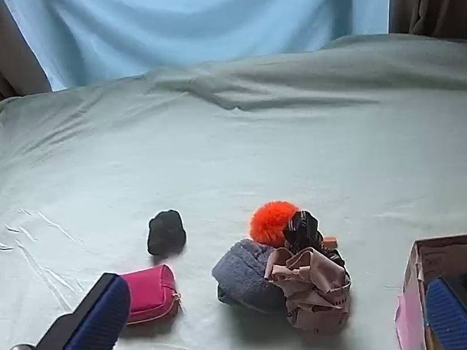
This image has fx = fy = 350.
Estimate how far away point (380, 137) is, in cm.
58.8
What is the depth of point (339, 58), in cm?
69.6
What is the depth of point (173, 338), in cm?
40.5
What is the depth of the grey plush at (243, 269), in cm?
41.5
